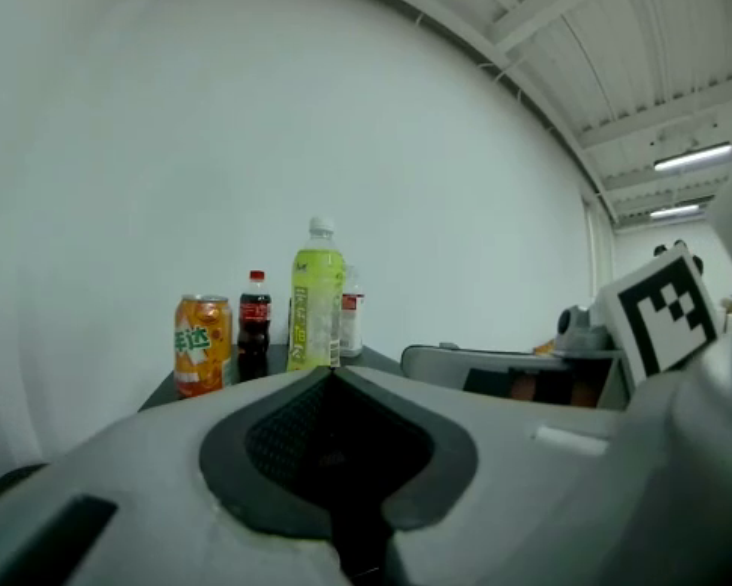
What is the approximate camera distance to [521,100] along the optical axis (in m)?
1.43

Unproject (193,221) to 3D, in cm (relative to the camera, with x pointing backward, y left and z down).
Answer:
(-42.2, 39.8, -15.8)

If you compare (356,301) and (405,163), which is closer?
(356,301)

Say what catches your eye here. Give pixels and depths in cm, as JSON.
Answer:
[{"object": "orange can", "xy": [202, 345], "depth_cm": 19.7}]

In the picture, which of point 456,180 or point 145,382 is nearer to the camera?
point 145,382

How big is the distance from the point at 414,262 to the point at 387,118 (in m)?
0.53

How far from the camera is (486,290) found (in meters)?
0.97

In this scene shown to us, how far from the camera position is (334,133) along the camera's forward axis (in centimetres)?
58.8

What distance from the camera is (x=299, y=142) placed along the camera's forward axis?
21.13 inches

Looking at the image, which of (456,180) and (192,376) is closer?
(192,376)

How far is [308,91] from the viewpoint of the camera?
0.54 m

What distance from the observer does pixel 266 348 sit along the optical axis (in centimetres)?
41.1

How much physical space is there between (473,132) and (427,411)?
52.54 inches

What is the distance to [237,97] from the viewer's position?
0.43 meters

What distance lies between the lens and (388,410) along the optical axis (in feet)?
0.25

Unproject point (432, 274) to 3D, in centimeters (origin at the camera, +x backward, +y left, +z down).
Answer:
(-79.1, -23.1, -6.2)

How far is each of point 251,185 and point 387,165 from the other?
1.456 feet

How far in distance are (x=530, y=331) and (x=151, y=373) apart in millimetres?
1667
